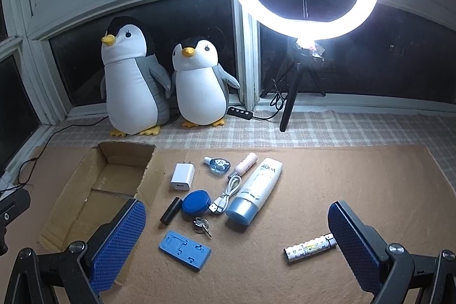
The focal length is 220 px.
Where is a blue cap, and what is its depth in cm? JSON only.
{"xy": [196, 202], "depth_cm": 34.4}
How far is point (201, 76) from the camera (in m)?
0.460
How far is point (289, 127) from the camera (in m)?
0.516
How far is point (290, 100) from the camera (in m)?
0.477
